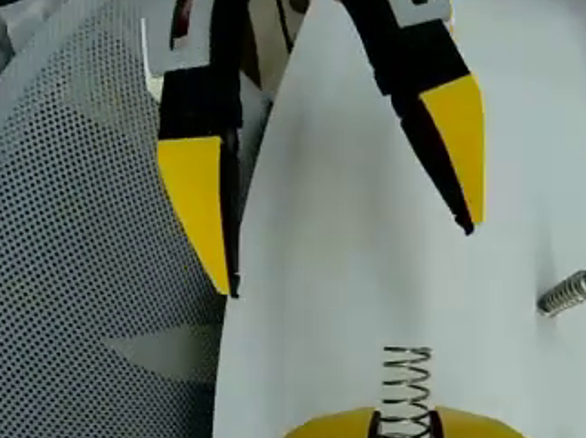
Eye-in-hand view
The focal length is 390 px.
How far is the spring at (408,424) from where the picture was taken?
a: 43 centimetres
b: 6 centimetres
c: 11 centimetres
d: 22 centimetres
c
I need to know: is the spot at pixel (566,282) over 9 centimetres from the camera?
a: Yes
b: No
a
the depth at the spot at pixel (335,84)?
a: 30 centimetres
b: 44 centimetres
a
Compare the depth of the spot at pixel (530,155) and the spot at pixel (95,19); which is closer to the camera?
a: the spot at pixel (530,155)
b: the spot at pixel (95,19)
b
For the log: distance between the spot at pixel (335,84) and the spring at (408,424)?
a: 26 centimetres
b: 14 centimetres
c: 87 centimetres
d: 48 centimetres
a
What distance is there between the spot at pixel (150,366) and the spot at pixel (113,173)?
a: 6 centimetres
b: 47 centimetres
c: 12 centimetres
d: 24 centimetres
c
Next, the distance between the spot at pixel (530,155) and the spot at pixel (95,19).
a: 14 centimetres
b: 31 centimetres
b
